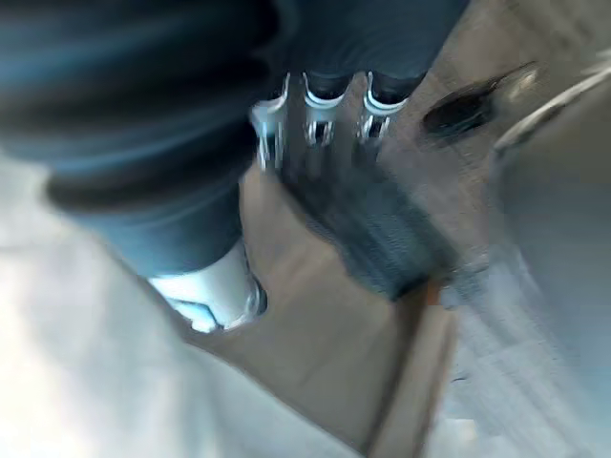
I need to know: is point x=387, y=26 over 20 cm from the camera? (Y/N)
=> N
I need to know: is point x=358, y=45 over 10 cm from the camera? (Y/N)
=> N
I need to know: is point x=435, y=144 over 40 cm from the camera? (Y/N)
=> Y
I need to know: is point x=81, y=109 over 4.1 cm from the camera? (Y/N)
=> Y
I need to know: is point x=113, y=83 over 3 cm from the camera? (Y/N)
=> Y
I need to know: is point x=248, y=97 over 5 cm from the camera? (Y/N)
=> Y
